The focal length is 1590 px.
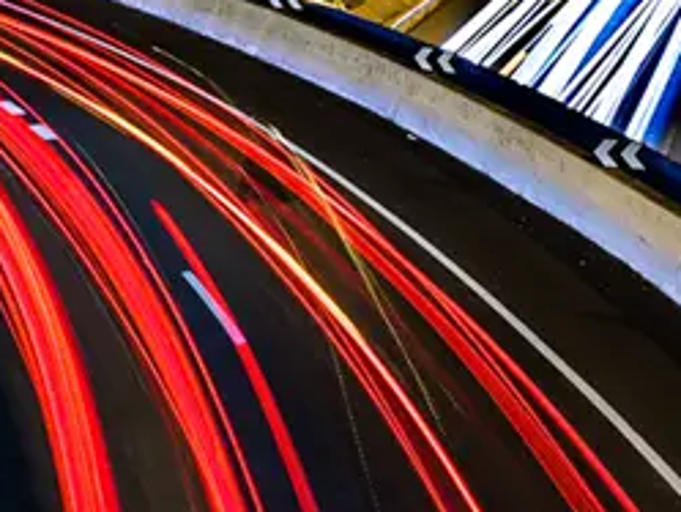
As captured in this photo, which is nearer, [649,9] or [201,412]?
[201,412]

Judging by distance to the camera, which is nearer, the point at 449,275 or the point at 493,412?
the point at 493,412

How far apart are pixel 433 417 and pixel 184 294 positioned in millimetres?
4846

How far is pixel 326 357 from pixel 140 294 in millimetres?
3246

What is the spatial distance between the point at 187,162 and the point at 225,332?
7553 millimetres

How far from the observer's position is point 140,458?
54.1ft

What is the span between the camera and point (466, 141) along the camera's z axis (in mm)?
27805

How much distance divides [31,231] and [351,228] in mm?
4753

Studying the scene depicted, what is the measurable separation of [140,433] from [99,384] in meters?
1.45

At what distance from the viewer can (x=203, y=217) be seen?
24225mm

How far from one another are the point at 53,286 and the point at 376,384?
530 centimetres

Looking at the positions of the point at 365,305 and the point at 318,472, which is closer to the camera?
the point at 318,472

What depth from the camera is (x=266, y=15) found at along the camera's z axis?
3434 cm

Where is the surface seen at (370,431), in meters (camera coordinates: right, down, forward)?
(0.33, 1.90, 17.28)

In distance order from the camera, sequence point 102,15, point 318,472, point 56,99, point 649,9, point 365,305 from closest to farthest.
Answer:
point 318,472
point 365,305
point 56,99
point 102,15
point 649,9

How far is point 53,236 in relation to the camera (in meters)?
23.2

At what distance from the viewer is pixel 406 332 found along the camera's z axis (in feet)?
65.8

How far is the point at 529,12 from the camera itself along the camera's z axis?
153 ft

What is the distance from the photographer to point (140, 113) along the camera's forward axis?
29.5 meters

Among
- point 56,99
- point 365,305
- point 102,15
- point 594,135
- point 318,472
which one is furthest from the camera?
point 102,15

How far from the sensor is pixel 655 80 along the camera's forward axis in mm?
40987

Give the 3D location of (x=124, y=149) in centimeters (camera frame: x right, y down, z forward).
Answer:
(-374, -184, 2748)

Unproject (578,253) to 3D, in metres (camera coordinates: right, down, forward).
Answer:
(3.42, -0.03, 23.22)
